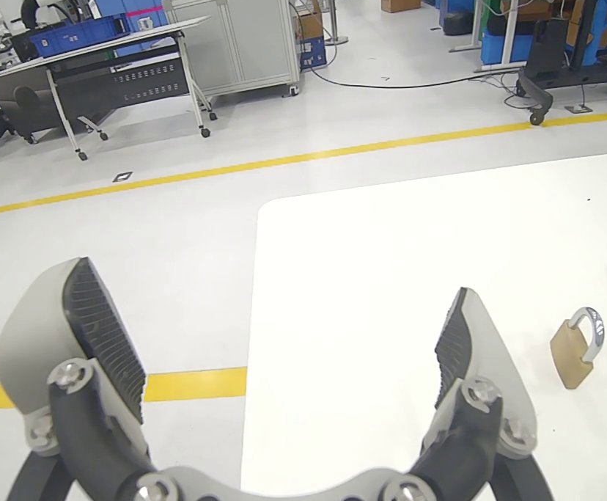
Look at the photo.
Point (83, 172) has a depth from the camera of 252.8 centimetres.
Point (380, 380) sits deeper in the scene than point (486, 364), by 20.5 centimetres.
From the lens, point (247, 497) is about 6.0 centimetres away.
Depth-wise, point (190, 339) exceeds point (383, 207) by 75.9 centimetres.
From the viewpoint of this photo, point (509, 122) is 214.3 centimetres away.
